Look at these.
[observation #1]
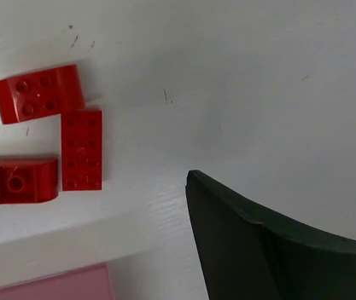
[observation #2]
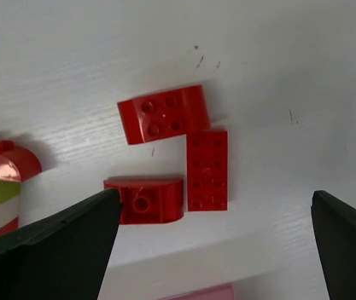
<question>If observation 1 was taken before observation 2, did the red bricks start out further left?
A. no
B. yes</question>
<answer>B.</answer>
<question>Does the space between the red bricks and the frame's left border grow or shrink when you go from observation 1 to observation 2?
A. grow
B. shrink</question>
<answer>A.</answer>
